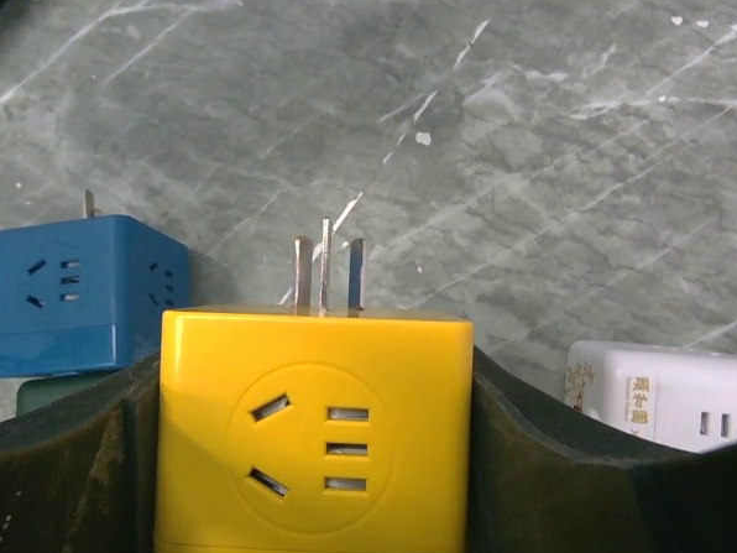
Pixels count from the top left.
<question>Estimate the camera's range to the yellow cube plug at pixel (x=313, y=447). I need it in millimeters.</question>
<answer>Depth: 97 mm.</answer>
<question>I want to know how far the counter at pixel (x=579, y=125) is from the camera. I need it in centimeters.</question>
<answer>Estimated at 24.3 cm.</answer>
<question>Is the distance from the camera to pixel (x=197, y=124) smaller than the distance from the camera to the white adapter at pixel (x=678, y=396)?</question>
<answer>no</answer>
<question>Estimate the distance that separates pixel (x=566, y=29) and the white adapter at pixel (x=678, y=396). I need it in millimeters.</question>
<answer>165 mm</answer>
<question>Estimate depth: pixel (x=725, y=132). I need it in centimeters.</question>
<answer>That's 23.7 cm.</answer>
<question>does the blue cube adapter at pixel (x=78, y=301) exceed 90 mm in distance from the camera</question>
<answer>yes</answer>
